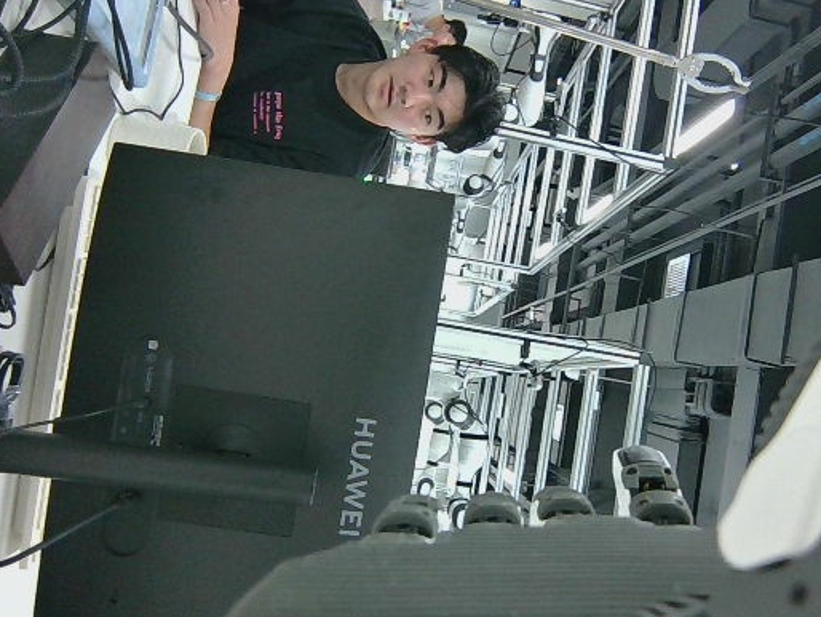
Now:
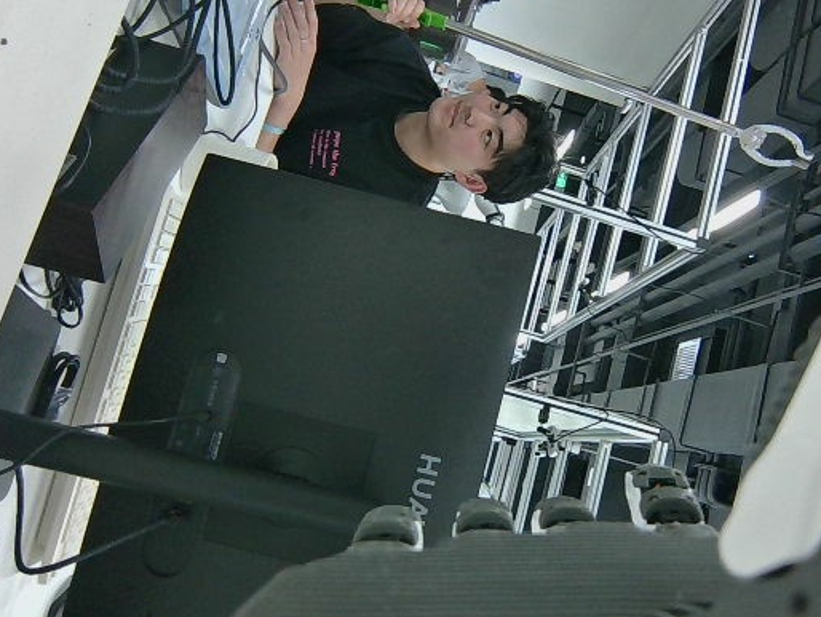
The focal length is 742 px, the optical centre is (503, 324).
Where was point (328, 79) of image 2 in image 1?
[261, 36]
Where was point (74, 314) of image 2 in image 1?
[7, 314]
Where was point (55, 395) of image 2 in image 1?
[2, 394]
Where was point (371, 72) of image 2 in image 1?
[305, 25]
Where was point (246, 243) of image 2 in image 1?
[163, 230]
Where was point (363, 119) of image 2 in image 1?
[302, 74]
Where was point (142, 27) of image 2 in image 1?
[34, 19]
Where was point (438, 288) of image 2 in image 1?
[357, 256]
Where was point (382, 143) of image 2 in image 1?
[326, 99]
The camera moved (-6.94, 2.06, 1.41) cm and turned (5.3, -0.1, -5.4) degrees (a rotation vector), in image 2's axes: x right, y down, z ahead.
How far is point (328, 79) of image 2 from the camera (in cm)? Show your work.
Same point in image 1: (261, 36)
Lens distortion: small
Without the rotation = (261, 36) rotated by (-5.3, 0.1, 5.4) degrees = (294, 92)
Disparity in x = 294 - 328 = -34 px
Pixels from centre = 294 - 503 = -209 px
Depth = (focal length * move right - pixels from centre * move ahead) / disparity = (742 * (-6.94) - (-209) * 1.41) / (-34) = (-5149.48 - (-294.69)) / (-34) = -4854.79 / (-34) = 142.8 cm
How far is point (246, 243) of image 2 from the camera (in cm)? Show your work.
Same point in image 1: (163, 230)
Lens distortion: small
Without the rotation = (163, 230) rotated by (-5.3, 0.1, 5.4) degrees = (175, 268)
Disparity in x = 175 - 246 = -71 px
Pixels from centre = 175 - 503 = -328 px
Depth = (focal length * move right - pixels from centre * move ahead) / disparity = (742 * (-6.94) - (-328) * 1.41) / (-71) = (-5149.48 - (-462.48)) / (-71) = -4687 / (-71) = 66.0 cm
